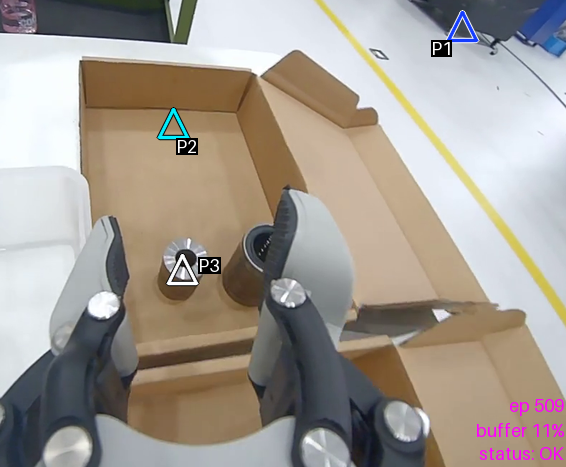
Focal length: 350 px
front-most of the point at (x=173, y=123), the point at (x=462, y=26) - the point at (x=173, y=123)
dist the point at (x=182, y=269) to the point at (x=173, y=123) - 9 inches
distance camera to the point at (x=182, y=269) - 11 inches
